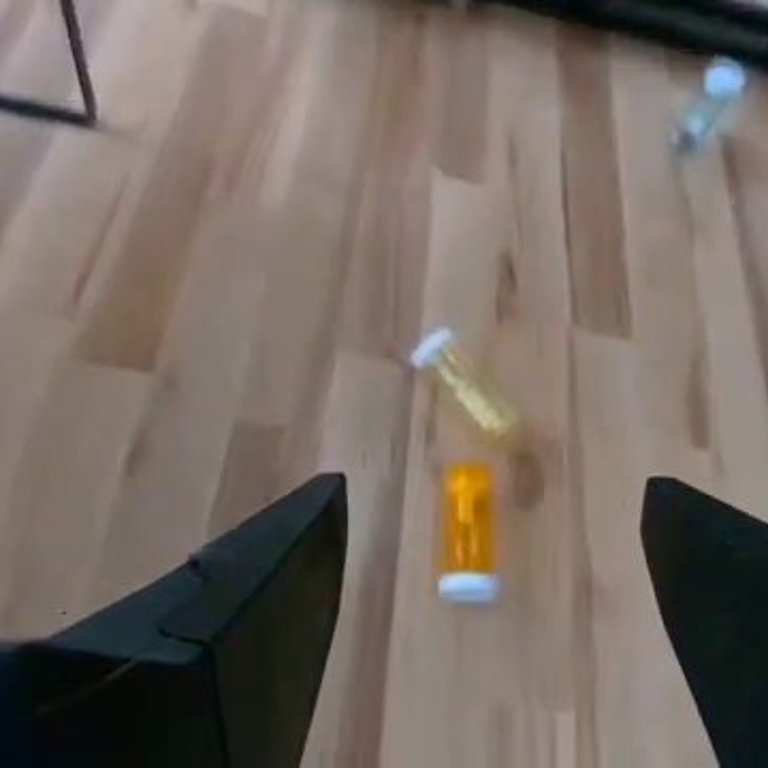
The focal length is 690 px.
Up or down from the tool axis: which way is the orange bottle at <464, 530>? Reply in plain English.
To aim directly at the orange bottle at <464, 530>, the end effector must shift, in its own frame, down.
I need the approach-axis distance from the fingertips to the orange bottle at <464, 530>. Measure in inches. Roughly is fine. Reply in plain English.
The fingertips would come level with the orange bottle at <464, 530> after a forward move of 8 in.
